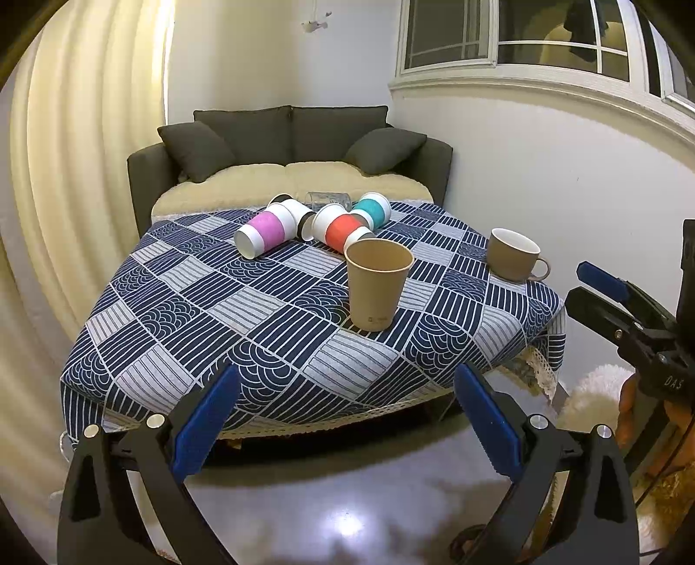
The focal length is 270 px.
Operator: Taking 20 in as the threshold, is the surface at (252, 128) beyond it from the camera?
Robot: yep
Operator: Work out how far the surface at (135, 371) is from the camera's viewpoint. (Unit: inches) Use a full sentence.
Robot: The camera sees the surface at (135, 371) at a depth of 8.3 in.
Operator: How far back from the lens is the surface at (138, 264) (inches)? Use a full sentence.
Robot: Seen from the camera, the surface at (138, 264) lies at a depth of 15.0 in.
